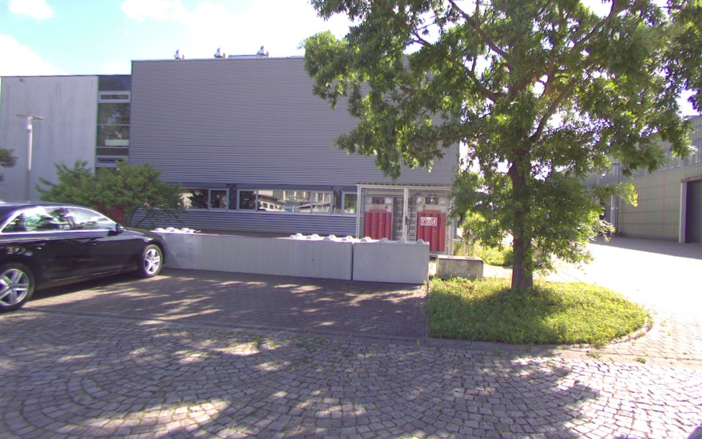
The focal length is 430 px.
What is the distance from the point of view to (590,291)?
7386 mm

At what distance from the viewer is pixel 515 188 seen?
7180 millimetres

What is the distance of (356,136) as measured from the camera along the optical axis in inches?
358

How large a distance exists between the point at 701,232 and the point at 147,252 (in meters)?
40.8

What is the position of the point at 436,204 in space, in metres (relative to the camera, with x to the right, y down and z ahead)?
(2.68, -0.47, 13.14)

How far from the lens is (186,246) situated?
982 centimetres

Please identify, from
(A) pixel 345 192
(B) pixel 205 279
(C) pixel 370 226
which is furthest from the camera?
(A) pixel 345 192

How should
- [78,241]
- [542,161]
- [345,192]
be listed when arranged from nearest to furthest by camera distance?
1. [78,241]
2. [542,161]
3. [345,192]

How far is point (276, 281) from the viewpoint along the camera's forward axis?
340 inches

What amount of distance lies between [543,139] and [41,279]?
8.34 metres

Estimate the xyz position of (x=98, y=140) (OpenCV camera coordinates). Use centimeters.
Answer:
(-1346, -407, 2328)

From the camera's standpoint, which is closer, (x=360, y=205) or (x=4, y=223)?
(x=4, y=223)

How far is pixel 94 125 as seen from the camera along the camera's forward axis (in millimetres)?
23100

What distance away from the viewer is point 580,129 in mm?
7403

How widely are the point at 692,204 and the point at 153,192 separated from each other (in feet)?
132

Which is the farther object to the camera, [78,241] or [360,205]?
[360,205]

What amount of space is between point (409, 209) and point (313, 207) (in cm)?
776

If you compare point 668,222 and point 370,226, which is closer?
point 370,226

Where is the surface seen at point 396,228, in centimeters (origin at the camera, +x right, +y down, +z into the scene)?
(158, 31, 1453)

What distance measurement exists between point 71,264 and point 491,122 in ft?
24.9

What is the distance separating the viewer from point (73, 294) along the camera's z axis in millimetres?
7004

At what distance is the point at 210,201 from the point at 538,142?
2261cm

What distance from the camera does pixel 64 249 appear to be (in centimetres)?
667
